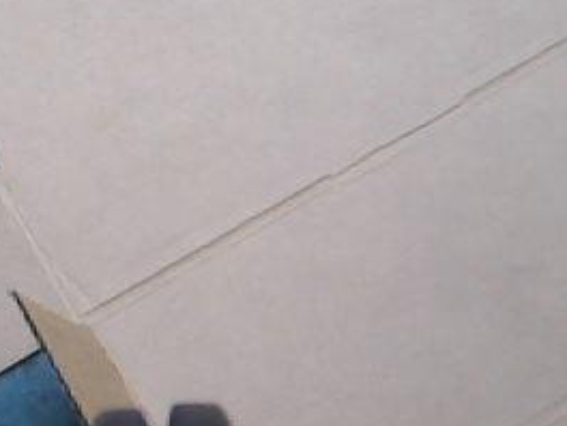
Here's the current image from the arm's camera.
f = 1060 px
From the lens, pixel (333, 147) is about 359 mm away.
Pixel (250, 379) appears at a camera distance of 327 mm.
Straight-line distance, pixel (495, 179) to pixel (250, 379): 107 mm.
